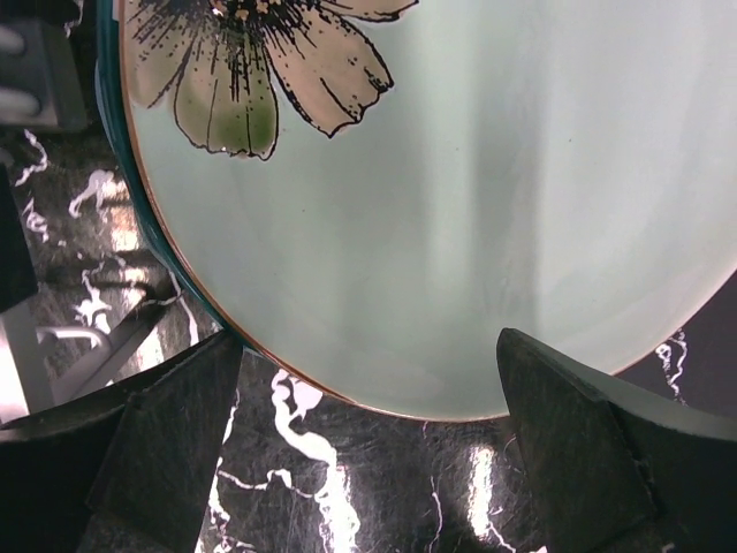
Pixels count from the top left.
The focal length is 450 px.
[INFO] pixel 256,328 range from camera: 6 in.
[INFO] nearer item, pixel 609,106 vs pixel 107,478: Pixel 107,478.
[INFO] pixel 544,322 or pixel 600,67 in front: Pixel 600,67.
